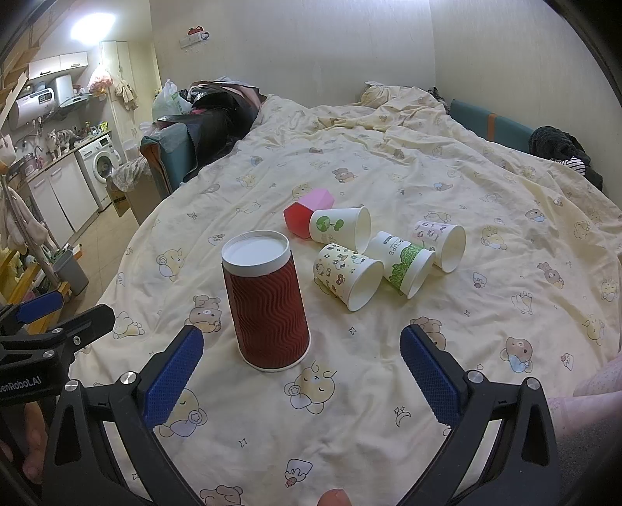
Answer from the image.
<question>Suppose a lens blur is added that grows stronger with distance from the camera. Which of the pink-red faceted cup at (307, 212) or the dark red ribbed paper cup at (266, 304) would be more blurred?
(A) the dark red ribbed paper cup
(B) the pink-red faceted cup</question>
<answer>B</answer>
<question>If the lens is focused on the dark red ribbed paper cup at (266, 304), should I tell the photographer to turn the focus farther or nearer to sharpen the pink-red faceted cup at (307, 212)?
(A) nearer
(B) farther</question>
<answer>B</answer>
<question>With pixel rows counted downward from the top edge, which has the larger row number, the pink-red faceted cup at (307, 212) or the dark red ribbed paper cup at (266, 304)?
(A) the pink-red faceted cup
(B) the dark red ribbed paper cup</question>
<answer>B</answer>
